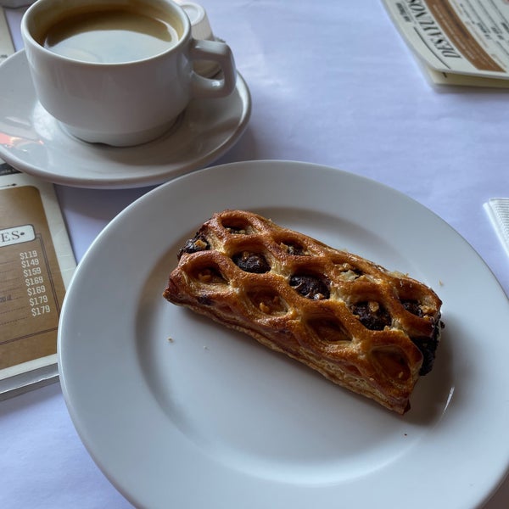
larger in reality the espresso coffee or the golden baked crust at <311, 304>: golden baked crust
straight-line distance the espresso coffee at <110, 36> to the cup handle at <223, 63> (cm): 6.2
the golden baked crust at <311, 304> real width (cm): 5.1
the cup handle measured width (cm): 2.3
farther from viewpoint the golden baked crust at <311, 304> vs the cup handle: cup handle
